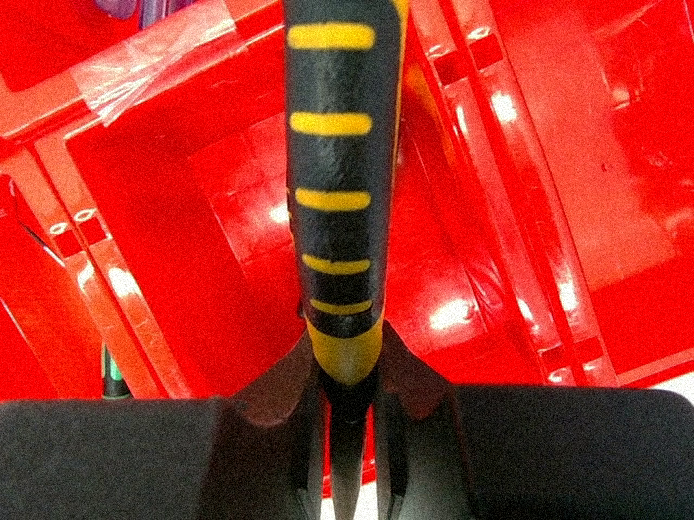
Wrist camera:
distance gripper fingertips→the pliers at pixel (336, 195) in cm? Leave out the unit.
9.2
